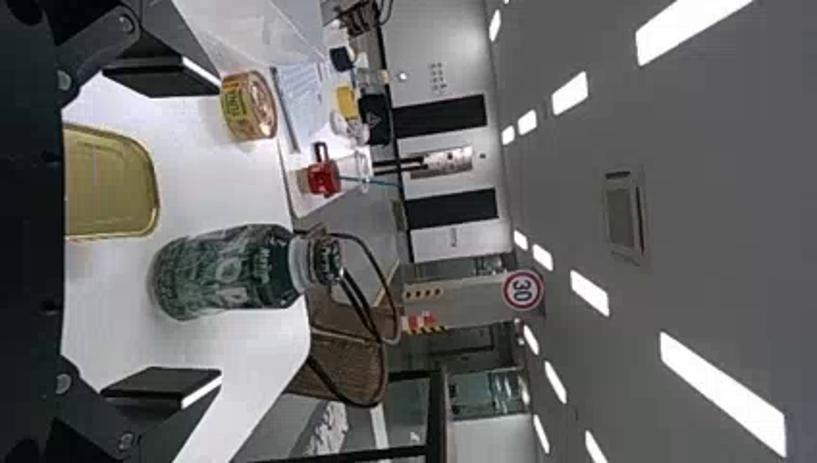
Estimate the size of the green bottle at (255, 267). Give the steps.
Physical size ≈ 13.7 cm
Endpoints: (151, 280), (340, 257)
Size in the image = √((340 - 151)² + (280 - 257)²) = 190 px
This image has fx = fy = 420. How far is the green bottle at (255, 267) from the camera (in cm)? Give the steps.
Distance = focal length · physical size / size in the image = 420 · 13.7 / 190 = 30.3 cm
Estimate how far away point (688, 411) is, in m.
3.251
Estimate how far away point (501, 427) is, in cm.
892.6
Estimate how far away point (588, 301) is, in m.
5.143
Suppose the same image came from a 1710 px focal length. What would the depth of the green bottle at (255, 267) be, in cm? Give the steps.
Distance = focal length · physical size / size in the image = 1710 · 13.7 / 190 = 123.3 cm
